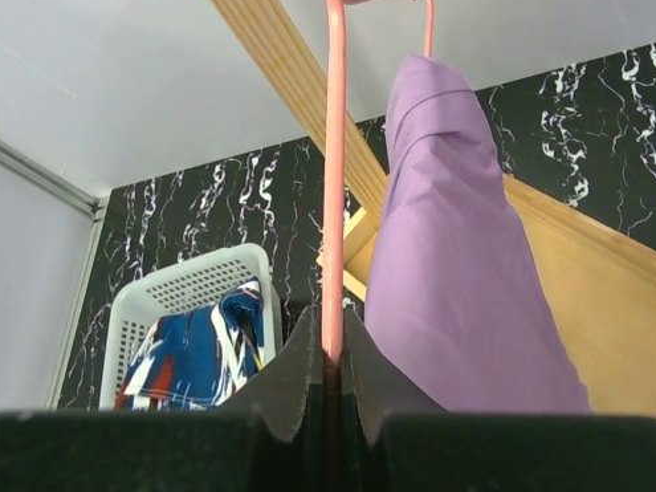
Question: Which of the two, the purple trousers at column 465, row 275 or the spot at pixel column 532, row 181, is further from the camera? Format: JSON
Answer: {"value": "spot at pixel column 532, row 181"}

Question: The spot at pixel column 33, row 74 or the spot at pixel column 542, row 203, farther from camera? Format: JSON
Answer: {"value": "spot at pixel column 33, row 74"}

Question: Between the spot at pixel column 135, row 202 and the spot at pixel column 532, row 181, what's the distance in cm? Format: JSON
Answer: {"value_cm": 72.9}

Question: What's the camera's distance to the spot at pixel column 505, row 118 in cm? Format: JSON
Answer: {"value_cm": 74.4}

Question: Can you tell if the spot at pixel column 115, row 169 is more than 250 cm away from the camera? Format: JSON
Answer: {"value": false}

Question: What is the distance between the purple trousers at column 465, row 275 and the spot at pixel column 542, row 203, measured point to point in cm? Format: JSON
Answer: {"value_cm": 43.8}

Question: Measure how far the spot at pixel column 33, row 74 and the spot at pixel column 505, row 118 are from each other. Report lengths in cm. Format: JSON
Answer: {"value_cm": 70.3}

